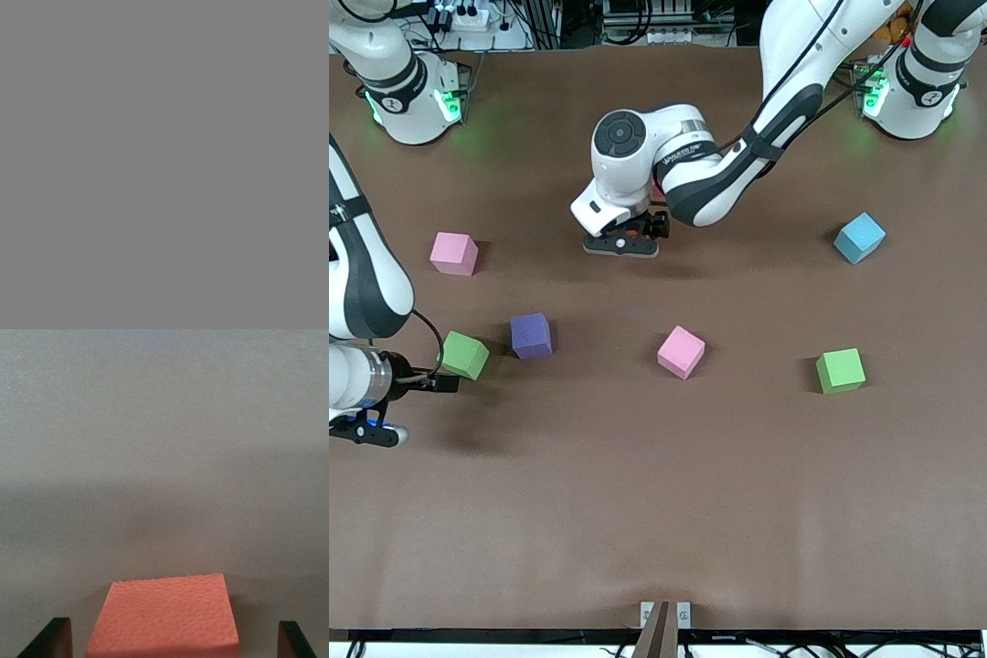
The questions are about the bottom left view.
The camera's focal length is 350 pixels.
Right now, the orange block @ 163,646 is 3.6 centimetres from the gripper tips.
